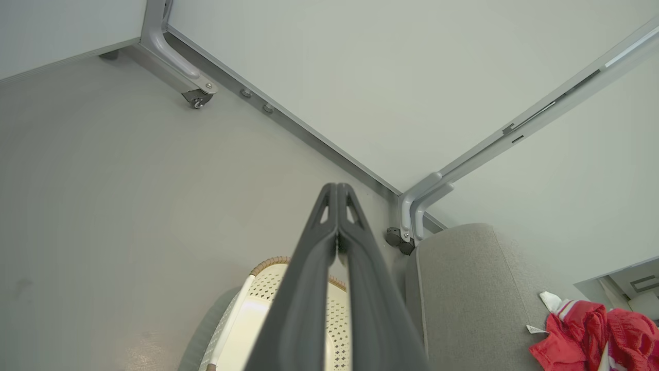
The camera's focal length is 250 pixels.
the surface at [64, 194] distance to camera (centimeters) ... 41.6
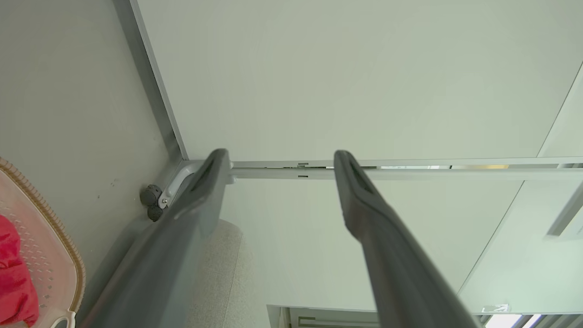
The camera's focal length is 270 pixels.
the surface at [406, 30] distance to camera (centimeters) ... 63.2
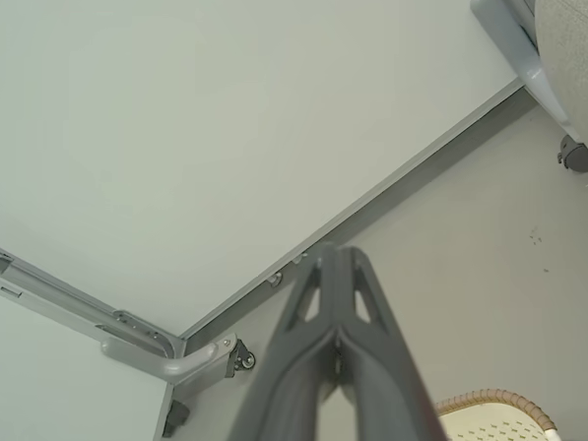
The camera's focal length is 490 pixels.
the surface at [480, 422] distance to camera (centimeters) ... 45.0
